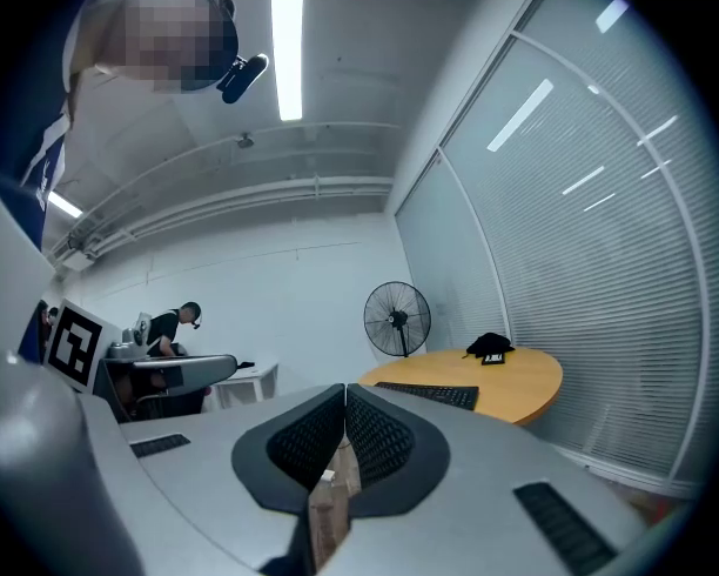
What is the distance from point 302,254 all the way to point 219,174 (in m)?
1.891

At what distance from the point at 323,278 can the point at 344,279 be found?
258 mm

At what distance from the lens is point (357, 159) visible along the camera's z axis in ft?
7.448

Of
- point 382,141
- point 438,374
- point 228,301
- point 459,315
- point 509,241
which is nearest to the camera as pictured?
point 438,374

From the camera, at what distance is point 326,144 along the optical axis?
2036 millimetres

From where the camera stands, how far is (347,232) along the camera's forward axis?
2.368 metres

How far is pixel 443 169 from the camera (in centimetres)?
128.8

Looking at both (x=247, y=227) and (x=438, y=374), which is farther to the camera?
(x=247, y=227)

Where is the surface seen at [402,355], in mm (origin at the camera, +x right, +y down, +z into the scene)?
(441, 687, 1723)

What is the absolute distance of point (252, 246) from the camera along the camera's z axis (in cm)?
206.7

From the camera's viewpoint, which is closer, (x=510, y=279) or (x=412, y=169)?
(x=510, y=279)

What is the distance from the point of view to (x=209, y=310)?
176.1 cm

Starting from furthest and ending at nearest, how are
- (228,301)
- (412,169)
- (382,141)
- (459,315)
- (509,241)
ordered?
(382,141), (228,301), (412,169), (459,315), (509,241)

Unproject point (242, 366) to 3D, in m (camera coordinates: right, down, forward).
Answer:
(-1.285, 0.859, 1.636)

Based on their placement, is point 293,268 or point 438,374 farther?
point 293,268

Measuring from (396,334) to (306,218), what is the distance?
191.8cm

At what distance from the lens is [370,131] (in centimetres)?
204.8

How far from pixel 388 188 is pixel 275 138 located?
1675mm

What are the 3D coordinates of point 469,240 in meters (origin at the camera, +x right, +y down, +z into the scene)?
(0.819, -0.358, 1.199)

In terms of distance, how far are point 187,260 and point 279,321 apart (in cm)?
166.1

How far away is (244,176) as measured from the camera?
6.863 ft

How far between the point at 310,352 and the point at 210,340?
1246mm

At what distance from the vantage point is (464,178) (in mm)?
1102
